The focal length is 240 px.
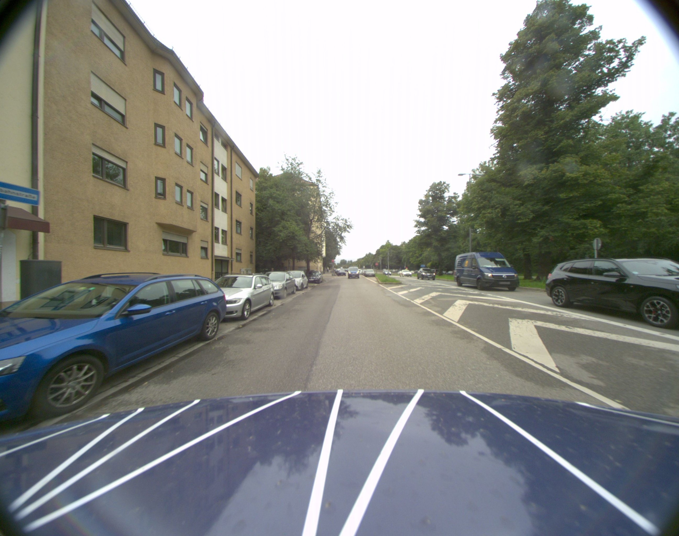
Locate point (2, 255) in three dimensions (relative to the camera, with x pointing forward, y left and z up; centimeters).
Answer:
(667, 946, 44)

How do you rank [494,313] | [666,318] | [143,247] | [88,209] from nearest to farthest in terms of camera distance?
[666,318], [494,313], [88,209], [143,247]

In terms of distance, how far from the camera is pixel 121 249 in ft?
34.6

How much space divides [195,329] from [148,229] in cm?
1033

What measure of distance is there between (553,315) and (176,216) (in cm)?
1752

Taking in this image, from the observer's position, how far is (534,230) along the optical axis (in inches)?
773

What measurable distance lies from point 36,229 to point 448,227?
44367mm

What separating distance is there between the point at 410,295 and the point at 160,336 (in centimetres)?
1251

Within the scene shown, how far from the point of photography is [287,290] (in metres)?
13.2

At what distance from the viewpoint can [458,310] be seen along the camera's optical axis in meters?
8.93

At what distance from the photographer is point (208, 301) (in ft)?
17.9

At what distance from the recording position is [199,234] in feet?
53.7

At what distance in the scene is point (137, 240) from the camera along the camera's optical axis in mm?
11245

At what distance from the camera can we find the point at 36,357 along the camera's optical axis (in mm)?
2467

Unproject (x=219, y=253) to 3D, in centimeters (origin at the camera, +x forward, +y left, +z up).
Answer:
(1945, 993, 140)

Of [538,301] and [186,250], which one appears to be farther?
[186,250]

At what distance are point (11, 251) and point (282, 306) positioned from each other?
27.2ft

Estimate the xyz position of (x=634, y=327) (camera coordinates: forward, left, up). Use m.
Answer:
(5.82, -7.16, -1.37)

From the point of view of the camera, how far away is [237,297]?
24.2ft

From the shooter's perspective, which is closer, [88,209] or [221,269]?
[88,209]

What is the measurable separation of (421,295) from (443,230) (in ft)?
92.6

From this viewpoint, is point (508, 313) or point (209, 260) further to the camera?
point (209, 260)

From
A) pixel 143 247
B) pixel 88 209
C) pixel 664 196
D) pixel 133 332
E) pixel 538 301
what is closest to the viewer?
pixel 133 332
